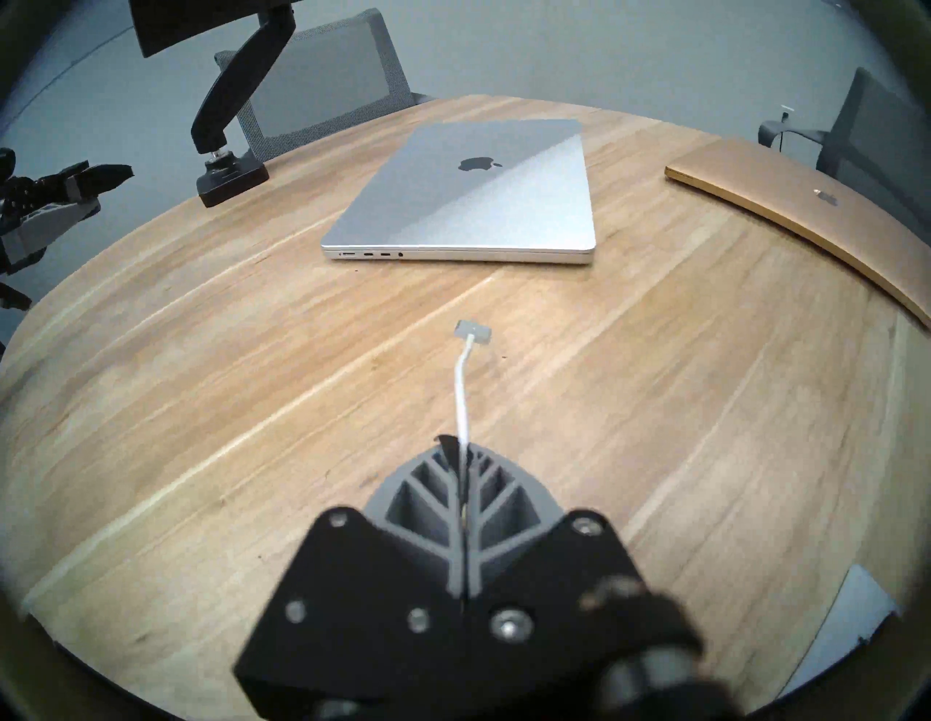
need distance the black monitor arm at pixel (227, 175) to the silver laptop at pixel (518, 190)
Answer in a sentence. The straight-line distance between the black monitor arm at pixel (227, 175) and the silver laptop at pixel (518, 190) is 41.6 cm.
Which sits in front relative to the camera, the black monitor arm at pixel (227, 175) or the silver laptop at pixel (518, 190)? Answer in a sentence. Out of the black monitor arm at pixel (227, 175) and the silver laptop at pixel (518, 190), closest to the camera is the silver laptop.
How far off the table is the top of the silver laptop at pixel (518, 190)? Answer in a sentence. Measured up from the table, the highest point of the silver laptop at pixel (518, 190) is at 2.0 cm.
